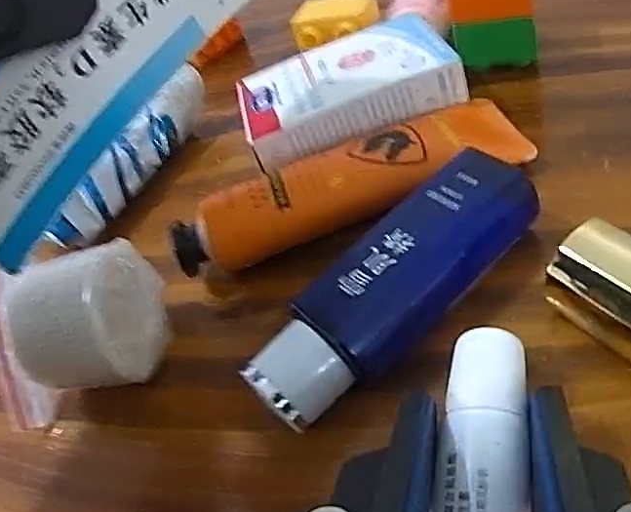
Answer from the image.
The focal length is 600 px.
camera to the yellow brick near (335, 19) distance pls
Give it in centimeters. Tell me briefly.
Approximately 22.4 centimetres.
whats closer to the camera the small white carton near (354, 92) or the small white tube near (481, 506)
Answer in a sentence.
That would be the small white tube.
how far away is the bagged white roll near (86, 326) from the small white carton near (354, 92)
Give it in centimeters. Tell me briefly.
Somewhere around 10.8 centimetres.
Which one is more in the foreground, the orange tube near (344, 194) or pixel (394, 487)? Answer in a sentence.
Pixel (394, 487) is closer.
